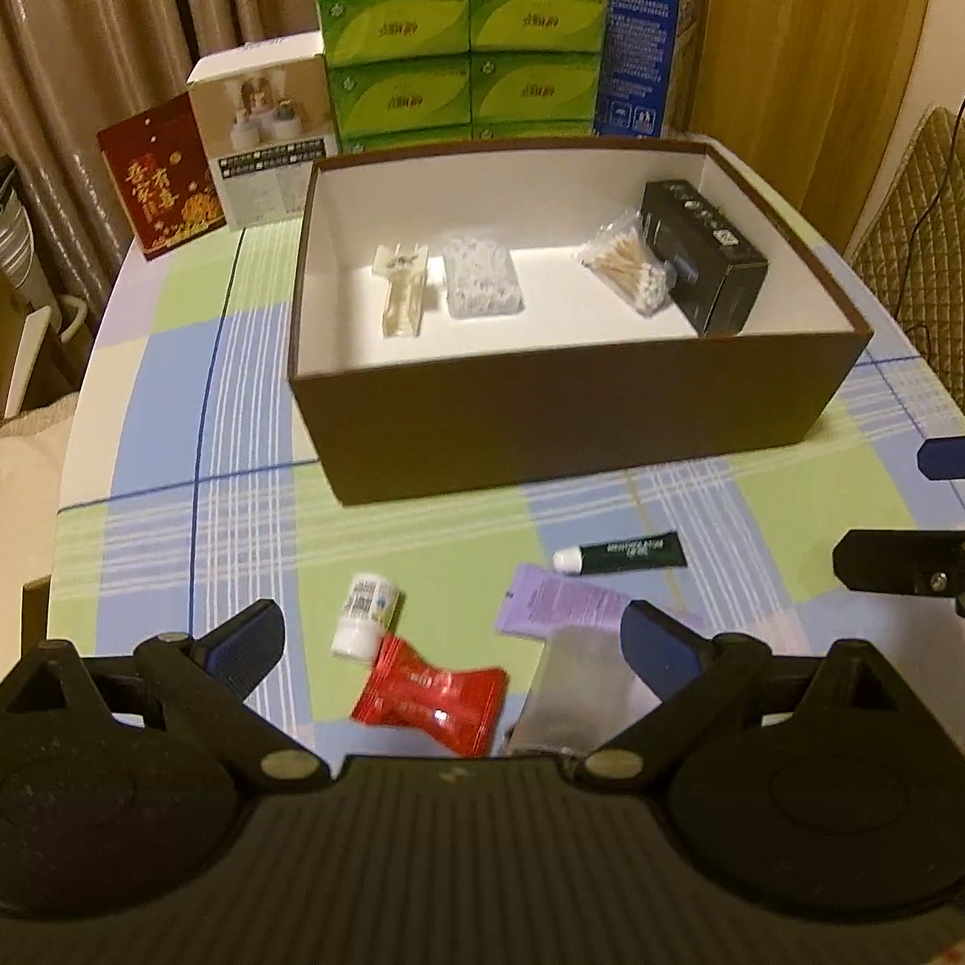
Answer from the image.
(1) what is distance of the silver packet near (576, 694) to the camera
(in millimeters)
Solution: 240
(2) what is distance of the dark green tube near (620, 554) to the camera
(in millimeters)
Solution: 309
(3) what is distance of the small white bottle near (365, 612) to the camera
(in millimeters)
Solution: 280
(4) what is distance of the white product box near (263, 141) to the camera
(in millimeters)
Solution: 444
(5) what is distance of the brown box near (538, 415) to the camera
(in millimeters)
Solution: 290
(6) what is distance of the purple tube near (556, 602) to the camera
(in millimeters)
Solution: 293
